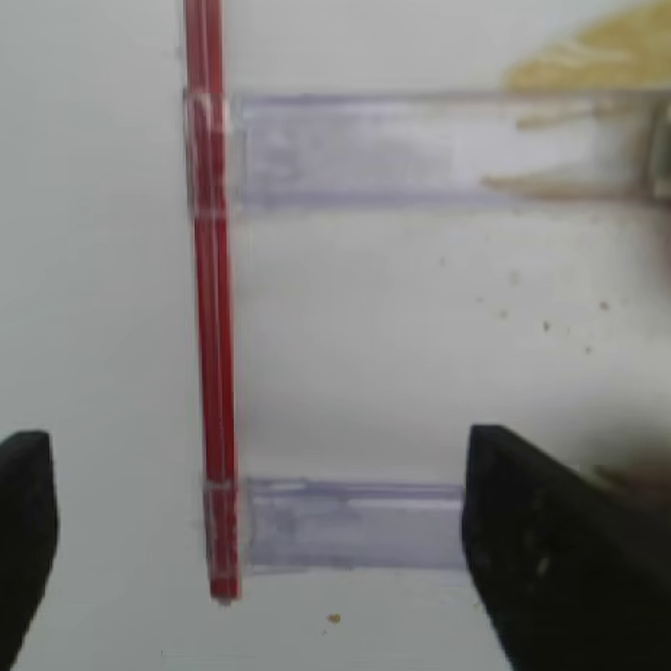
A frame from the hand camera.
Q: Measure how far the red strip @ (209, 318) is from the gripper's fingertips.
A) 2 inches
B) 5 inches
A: B
